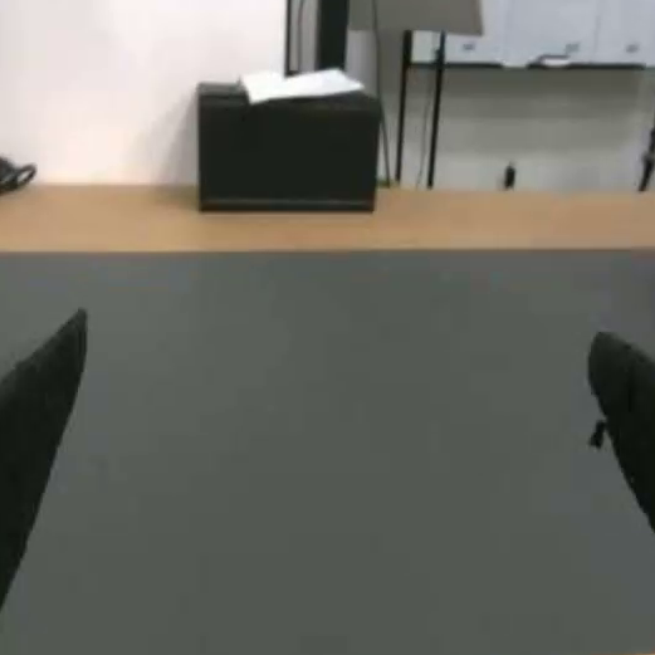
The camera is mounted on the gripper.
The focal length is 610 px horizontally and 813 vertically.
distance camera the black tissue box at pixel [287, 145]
~25 inches
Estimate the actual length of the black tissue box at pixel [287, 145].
~8 inches
